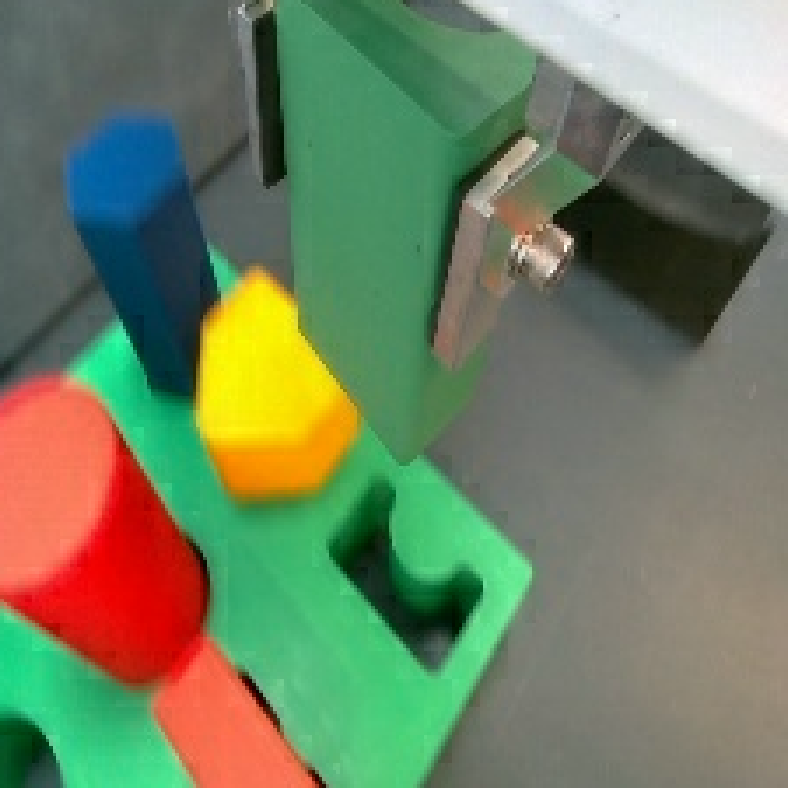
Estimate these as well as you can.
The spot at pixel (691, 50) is 0.251 m above the work surface.
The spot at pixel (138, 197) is 0.150 m above the work surface.
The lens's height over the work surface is 0.290 m.
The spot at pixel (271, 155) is 0.180 m above the work surface.
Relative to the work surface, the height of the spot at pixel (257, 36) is 0.209 m.
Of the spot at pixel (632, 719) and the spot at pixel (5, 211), the spot at pixel (632, 719) is lower.
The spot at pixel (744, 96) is 0.250 m above the work surface.
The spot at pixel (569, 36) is 0.247 m above the work surface.
